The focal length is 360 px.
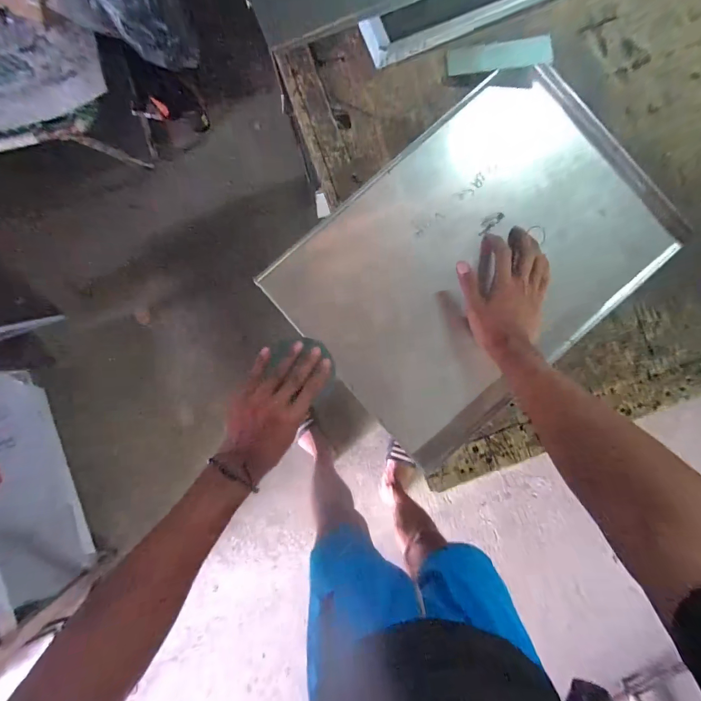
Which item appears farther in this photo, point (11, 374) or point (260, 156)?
point (260, 156)

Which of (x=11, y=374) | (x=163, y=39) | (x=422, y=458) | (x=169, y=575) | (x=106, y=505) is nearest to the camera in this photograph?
(x=169, y=575)

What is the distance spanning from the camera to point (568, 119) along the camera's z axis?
1.645 ft

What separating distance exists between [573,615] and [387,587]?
0.97 meters

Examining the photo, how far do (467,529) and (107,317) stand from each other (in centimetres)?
154.9

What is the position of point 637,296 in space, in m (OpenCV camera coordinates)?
(0.400, -0.076, 0.488)

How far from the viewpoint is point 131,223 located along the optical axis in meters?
1.43

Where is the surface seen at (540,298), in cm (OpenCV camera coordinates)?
(25.1, -6.8, 46.5)

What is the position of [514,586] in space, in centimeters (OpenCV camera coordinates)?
(56.8, 81.4, 122.3)

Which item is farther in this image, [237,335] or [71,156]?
[237,335]

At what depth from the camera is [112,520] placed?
4.265 feet

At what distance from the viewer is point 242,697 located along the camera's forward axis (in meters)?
1.29

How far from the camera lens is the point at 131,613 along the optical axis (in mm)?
332

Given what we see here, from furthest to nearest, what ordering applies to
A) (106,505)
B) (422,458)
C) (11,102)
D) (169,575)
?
1. (106,505)
2. (11,102)
3. (422,458)
4. (169,575)

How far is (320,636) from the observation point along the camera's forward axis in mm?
531

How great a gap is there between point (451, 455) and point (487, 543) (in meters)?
1.00

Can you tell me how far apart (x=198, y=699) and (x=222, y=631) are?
0.26 metres

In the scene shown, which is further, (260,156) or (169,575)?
(260,156)

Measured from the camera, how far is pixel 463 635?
467mm

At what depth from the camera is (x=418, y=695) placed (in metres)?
0.43

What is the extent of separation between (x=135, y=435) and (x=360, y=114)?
1.37m

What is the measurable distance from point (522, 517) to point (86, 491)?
1.52 metres

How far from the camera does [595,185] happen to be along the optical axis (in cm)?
49.5
